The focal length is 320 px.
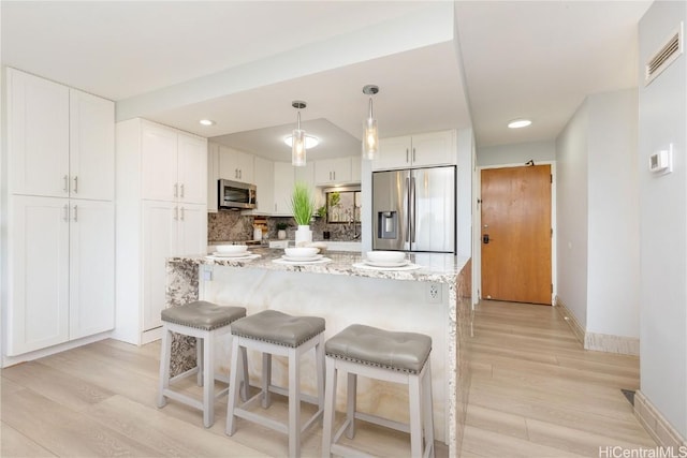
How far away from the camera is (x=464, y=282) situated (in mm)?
1755

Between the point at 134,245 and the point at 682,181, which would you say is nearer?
the point at 682,181

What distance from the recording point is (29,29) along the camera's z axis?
6.64 ft

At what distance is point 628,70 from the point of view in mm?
2482

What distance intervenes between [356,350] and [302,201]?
1.04 m

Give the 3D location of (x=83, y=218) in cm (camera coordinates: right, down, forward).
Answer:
(-234, -10, 292)

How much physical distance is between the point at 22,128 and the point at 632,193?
4978 mm

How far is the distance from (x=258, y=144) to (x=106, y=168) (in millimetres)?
1881

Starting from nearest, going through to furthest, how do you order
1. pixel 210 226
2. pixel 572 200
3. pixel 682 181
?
1. pixel 682 181
2. pixel 572 200
3. pixel 210 226

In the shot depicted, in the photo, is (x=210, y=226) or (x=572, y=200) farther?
(x=210, y=226)

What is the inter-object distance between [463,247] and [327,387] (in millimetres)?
2344

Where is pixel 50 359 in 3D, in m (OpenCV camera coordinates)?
(-2.41, 1.08, 2.67)

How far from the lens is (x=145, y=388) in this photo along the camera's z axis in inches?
86.7

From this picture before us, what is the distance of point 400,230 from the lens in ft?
11.6

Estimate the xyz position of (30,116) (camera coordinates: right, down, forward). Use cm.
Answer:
(-247, -89, 256)

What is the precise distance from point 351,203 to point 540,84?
325 centimetres

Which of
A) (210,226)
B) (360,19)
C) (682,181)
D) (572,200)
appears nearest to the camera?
(682,181)

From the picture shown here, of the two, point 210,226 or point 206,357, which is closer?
point 206,357

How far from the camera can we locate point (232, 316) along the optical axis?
1888 mm

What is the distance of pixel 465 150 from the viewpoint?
3270 mm

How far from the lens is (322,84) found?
2.21 meters

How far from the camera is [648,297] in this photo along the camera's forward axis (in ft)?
5.82

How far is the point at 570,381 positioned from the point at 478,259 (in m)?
2.57
